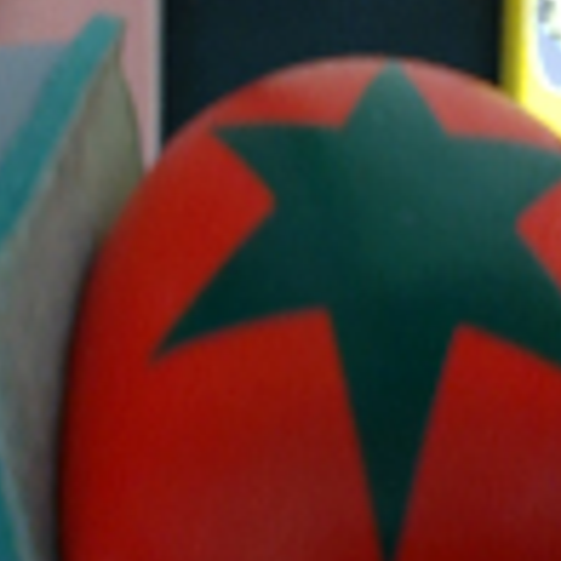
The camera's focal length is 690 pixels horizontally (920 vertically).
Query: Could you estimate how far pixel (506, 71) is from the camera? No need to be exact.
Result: 0.22 metres
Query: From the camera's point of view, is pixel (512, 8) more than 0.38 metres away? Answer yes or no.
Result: no
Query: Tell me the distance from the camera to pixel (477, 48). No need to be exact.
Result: 0.21 metres
